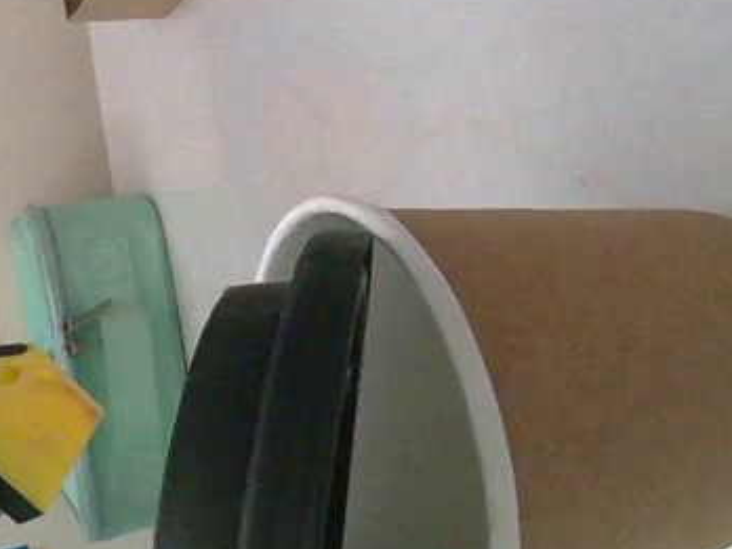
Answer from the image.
Input: Need depth of the point at (51, 177) from the camera. Report lengths in cm.
Output: 75.0 cm
Input: depth check: the point at (419, 30) beyond the point at (613, 346)?
Output: yes
Input: How far is the point at (419, 30) to the point at (613, 346)? Report lengths in cm.
Output: 17.1 cm
Input: Is the point at (688, 457) in excess of 7.3 cm from the lens?
Output: yes
Input: I'm wondering how far the point at (688, 457) is from the point at (167, 215). Report lengths in cm.
Output: 48.8 cm
Input: The point at (173, 202) is how far from the point at (93, 499)? Report lengths in cm.
Output: 21.5 cm
Input: Camera distance of the point at (167, 215)? Report lengths in cm.
Output: 57.2 cm
